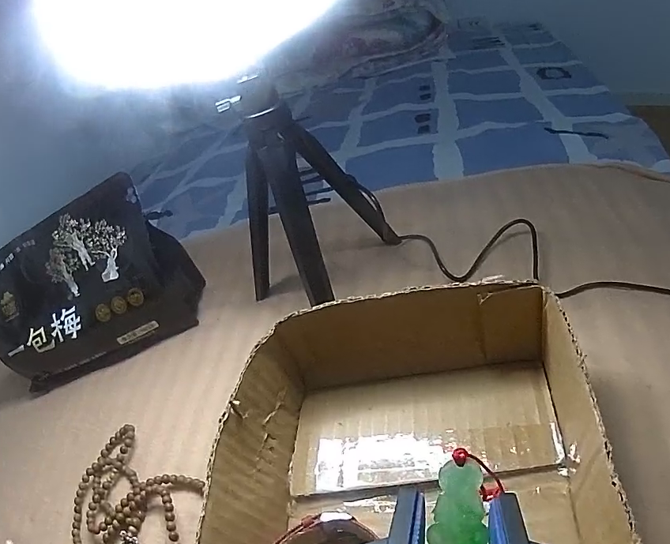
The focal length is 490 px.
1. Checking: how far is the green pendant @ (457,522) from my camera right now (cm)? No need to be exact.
11 centimetres
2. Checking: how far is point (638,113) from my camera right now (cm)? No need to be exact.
131 centimetres
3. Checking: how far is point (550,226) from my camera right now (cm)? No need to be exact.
38 centimetres
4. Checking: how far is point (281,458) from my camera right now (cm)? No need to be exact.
27 centimetres
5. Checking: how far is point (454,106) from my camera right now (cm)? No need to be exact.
72 centimetres
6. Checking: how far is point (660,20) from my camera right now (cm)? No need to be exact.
116 centimetres
